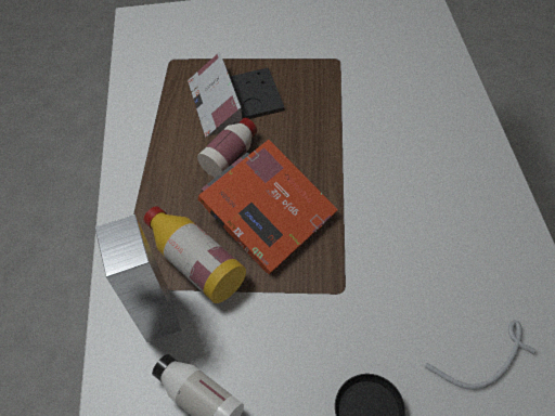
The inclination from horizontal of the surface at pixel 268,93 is 0 degrees.
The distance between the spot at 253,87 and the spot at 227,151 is 17.3 cm.
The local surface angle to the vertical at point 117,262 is 90 degrees.
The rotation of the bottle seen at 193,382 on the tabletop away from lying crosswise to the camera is 37 degrees.
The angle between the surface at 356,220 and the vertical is 90 degrees.
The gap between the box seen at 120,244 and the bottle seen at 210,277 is 2.1 cm.
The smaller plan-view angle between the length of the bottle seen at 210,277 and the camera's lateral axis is 44 degrees.
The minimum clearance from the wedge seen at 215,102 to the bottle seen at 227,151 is 1.0 cm.
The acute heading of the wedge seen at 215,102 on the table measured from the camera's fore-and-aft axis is 13 degrees.
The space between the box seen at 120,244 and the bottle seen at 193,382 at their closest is 3.5 cm.
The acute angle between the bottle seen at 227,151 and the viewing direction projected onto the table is 39 degrees.
